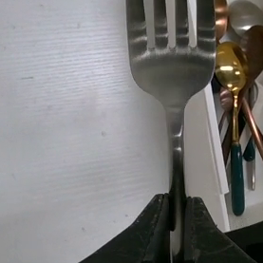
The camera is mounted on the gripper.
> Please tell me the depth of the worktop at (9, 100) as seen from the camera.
Estimated at 34.3 cm.
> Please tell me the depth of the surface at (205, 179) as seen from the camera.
Estimated at 31.1 cm.
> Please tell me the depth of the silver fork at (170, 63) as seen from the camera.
Estimated at 13.3 cm.
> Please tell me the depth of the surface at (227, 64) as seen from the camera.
Estimated at 35.4 cm.
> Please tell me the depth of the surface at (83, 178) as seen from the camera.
Estimated at 36.0 cm.
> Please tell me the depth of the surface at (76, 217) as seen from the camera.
Estimated at 35.9 cm.
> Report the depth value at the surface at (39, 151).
Somewhere near 35.0 cm.
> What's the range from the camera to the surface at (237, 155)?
It's roughly 37.2 cm from the lens.
